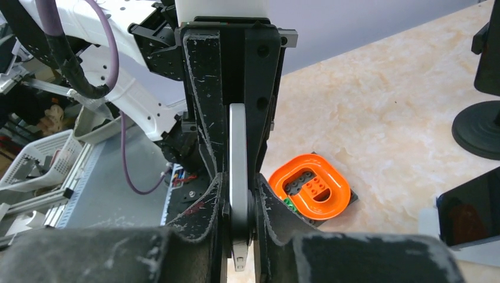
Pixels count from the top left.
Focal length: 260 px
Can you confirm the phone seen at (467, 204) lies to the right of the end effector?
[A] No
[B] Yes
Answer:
[B]
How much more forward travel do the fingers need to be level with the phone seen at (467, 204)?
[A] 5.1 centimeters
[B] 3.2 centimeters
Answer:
[A]
